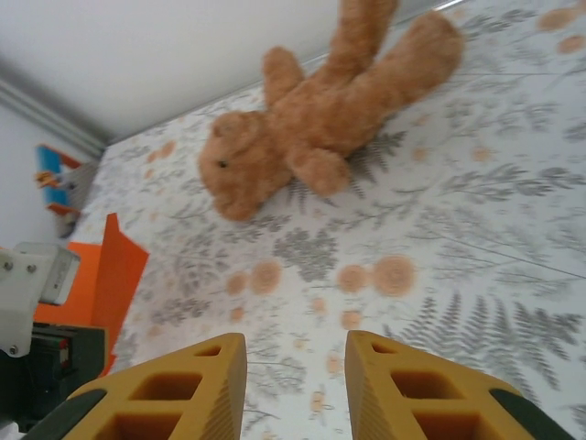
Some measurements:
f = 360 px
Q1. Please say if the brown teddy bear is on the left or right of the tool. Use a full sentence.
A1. With the gripper as reference, the brown teddy bear sits to the right.

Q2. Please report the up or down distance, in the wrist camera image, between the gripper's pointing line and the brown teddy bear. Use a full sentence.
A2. In the wrist camera image, the vertical offset of the brown teddy bear from the gripper's pointing line is 0.3 centimeters up.

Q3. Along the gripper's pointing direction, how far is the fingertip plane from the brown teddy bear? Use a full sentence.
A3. The along-axis distance from the fingertips to the brown teddy bear works out to 30.5 centimeters.

